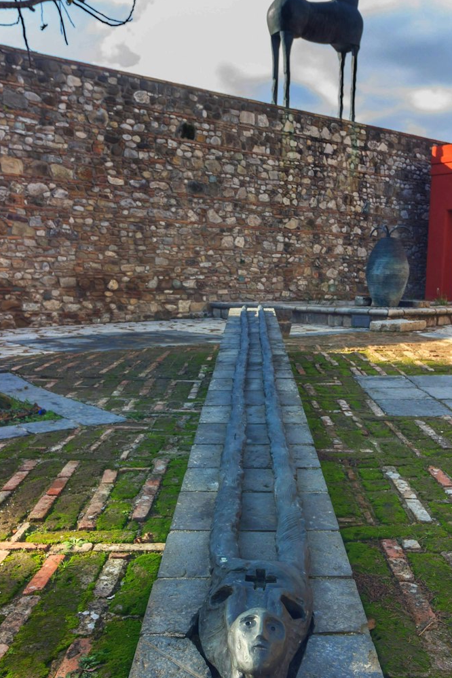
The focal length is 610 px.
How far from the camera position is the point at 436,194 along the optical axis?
15034 millimetres

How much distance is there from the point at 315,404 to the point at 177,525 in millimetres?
2486

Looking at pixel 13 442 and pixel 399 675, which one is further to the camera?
pixel 13 442

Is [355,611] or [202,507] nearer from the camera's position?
[355,611]

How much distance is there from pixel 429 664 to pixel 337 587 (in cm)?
40

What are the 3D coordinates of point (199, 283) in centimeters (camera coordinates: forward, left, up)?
(1180, 49, 103)

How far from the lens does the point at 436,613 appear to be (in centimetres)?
197

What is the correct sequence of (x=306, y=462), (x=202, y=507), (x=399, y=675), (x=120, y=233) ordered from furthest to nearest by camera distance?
(x=120, y=233) > (x=306, y=462) > (x=202, y=507) > (x=399, y=675)

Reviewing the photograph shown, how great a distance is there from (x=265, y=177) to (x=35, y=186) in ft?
15.2

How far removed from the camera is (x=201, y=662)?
164 centimetres

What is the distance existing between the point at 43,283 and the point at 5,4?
214 inches

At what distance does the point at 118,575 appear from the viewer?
7.35ft

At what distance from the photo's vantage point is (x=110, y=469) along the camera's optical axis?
10.9 ft

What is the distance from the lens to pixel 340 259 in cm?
1376

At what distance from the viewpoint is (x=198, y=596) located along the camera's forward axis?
1968mm

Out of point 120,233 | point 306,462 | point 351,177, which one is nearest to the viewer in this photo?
point 306,462

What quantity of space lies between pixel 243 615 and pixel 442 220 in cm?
1480

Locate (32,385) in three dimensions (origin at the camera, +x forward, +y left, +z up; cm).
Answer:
(531, 165, -40)

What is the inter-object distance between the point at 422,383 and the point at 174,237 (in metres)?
6.95

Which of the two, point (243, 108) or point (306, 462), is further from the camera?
point (243, 108)

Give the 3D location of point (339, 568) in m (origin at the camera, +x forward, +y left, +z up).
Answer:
(2.14, -0.41, -0.84)

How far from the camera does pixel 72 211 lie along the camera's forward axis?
10371mm

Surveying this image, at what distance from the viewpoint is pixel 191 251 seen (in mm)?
11675
